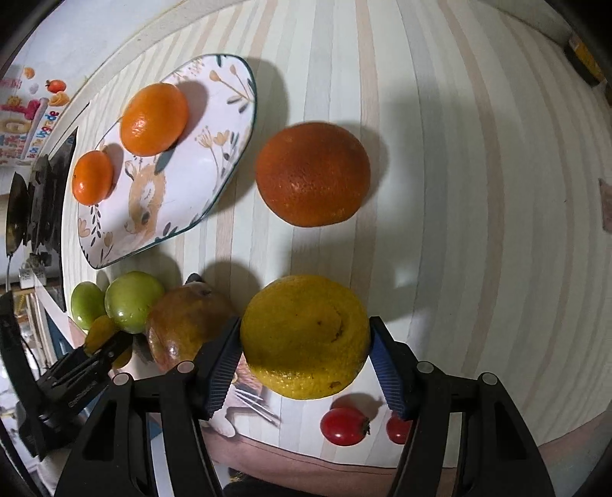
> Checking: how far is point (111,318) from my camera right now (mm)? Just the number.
139
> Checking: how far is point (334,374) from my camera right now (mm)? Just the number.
89
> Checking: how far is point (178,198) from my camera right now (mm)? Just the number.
159
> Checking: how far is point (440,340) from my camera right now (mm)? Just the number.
123
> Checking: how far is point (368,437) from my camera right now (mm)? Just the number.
138
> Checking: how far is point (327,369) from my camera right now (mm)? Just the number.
88
